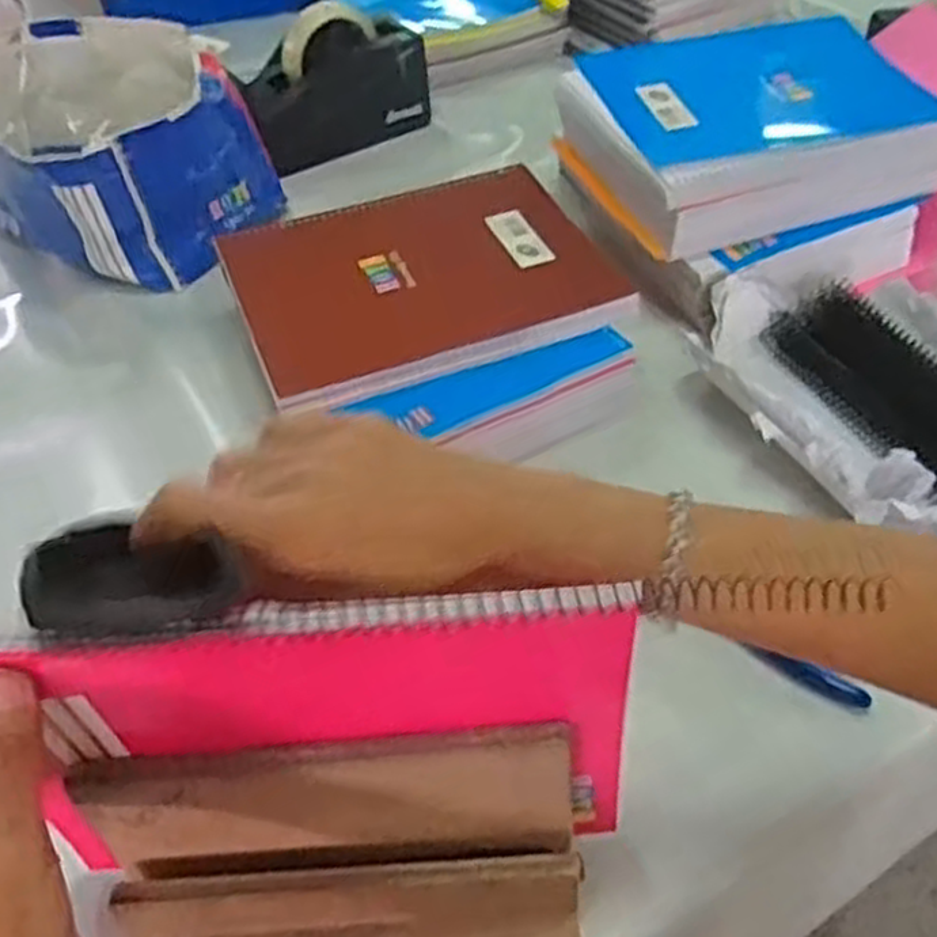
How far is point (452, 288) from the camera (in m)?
0.683
